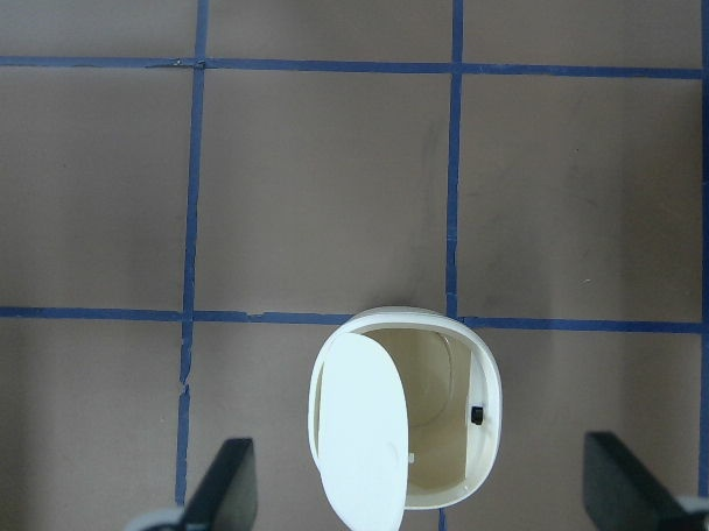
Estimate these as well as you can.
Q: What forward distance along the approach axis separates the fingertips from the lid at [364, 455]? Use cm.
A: about 20.2 cm
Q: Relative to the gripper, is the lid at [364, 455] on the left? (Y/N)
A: Y
